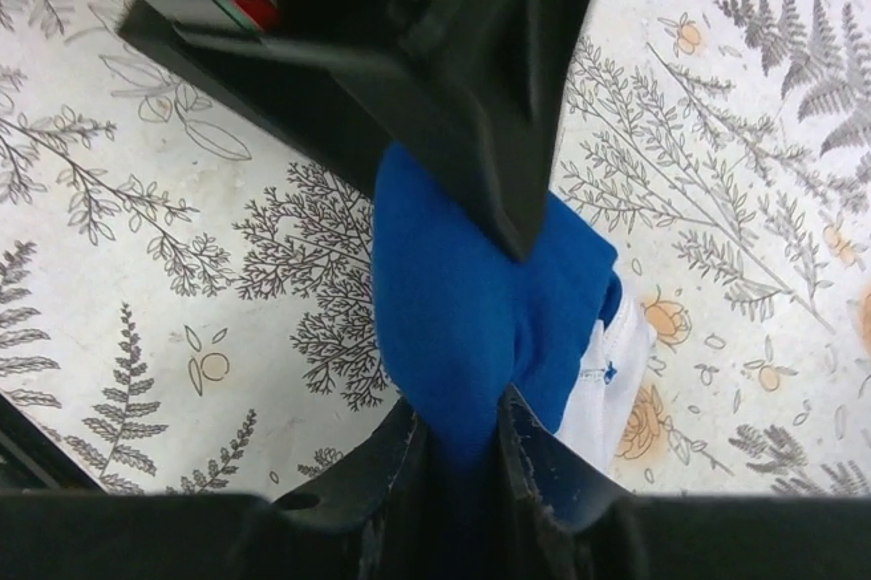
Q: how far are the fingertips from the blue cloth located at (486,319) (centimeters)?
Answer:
3.4cm
